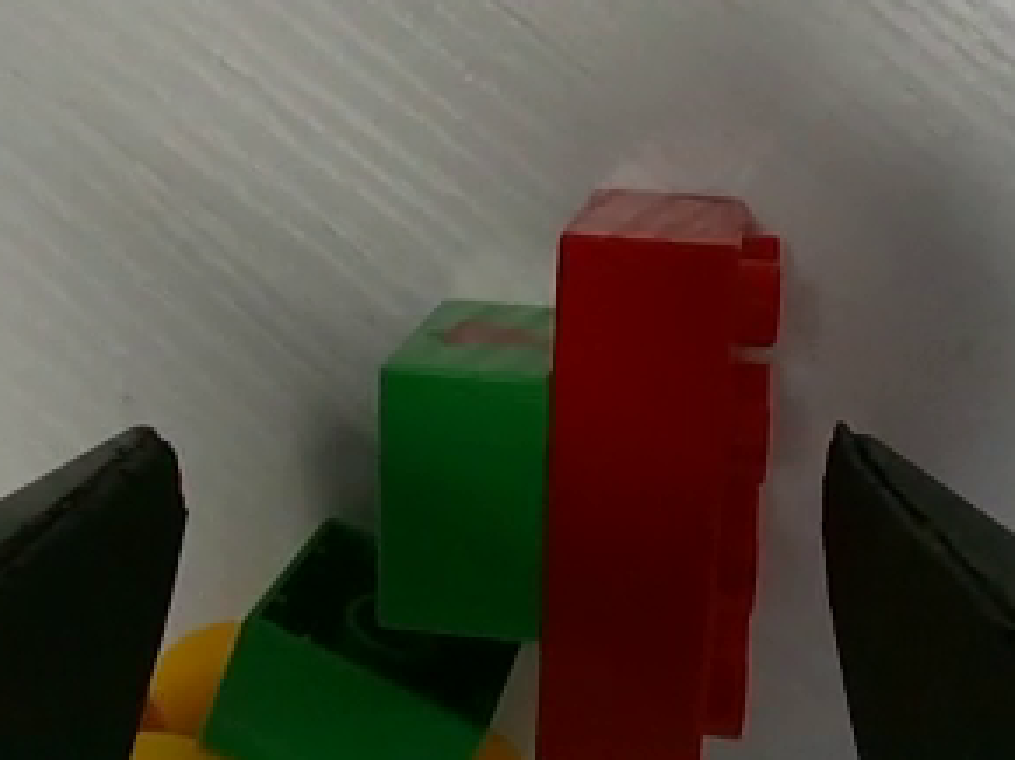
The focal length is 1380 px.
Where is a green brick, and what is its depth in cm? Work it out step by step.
Position in the image: (365, 716)
Edges: (246, 622), (483, 734)
Size in pixels = sqrt((483 - 246)^2 + (734 - 622)^2) = 262 px
True size: about 3.1 cm
Distance from the camera = focal length * true size / size in pixels = 1380 * 3.1 / 262 = 16.3 cm
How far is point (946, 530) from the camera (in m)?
0.11
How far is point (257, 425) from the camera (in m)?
0.19
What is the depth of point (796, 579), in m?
0.18
